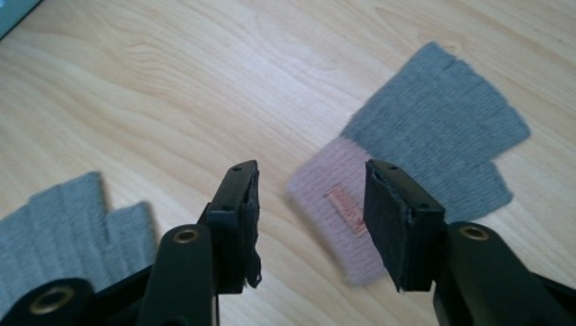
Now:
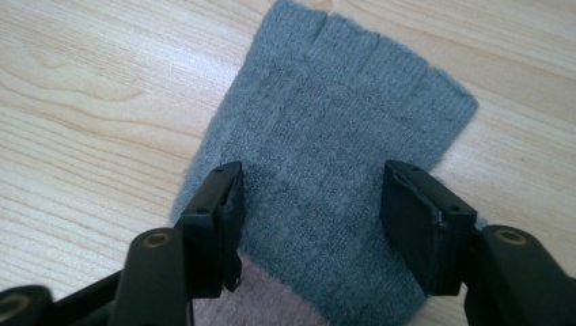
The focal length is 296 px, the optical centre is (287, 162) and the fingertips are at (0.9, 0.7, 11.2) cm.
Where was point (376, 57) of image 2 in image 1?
[478, 89]
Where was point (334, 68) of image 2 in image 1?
[452, 88]
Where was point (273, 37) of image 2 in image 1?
[422, 62]
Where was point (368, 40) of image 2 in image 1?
[476, 79]
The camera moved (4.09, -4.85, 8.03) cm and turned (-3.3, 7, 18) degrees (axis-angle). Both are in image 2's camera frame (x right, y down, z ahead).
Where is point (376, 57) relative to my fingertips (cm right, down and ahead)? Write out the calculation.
Same point in image 1: (478, 89)
Lens distortion: small, but the parallax is too slight for a reliable depth
Estimated depth ≈ 10.2 cm
Right of the camera = (x − centre x) × depth / focal length = (376 − 287) × 10.2 / 296 = 3.1 cm
Down from the camera = (y − centre y) × depth / focal length = (57 − 162) × 10.2 / 296 = -3.6 cm
From the fingertips = (right, down, depth) − fingertips = (3.1, -3.6, 10.2) − (0.9, 0.7, 11.2) = (2.2, -4.3, -1.0) cm
Is that point where the fingertips would close? no
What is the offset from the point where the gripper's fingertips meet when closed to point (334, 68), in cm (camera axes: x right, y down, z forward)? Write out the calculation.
Same point in image 1: (452, 88)
Lens distortion: small
With the camera's turn undone = (452, 88) rotated by (3.3, -7, -18) degrees = (379, 34)
Disparity in x = 379 − 334 = 45 px
Pixels from centre = 379 − 287 = 92 px
Depth = (focal length × move right − pixels from centre × move ahead) / disparity = (296 × 4.09 − 92 × 8.03) / 45 = (1210.64 − 738.76) / 45 = 471.88 / 45 = 10.5 cm
Right of the camera = (x − centre x) × depth / focal length = (334 − 287) × 10.5 / 296 = 1.7 cm
Down from the camera = (y − centre y) × depth / focal length = (68 − 162) × 10.5 / 296 = -3.3 cm
From the fingertips = (right, down, depth) − fingertips = (1.7, -3.3, 10.5) − (0.9, 0.7, 11.2) = (0.8, -4.0, -0.7) cm
Is that point where the fingertips would close? no
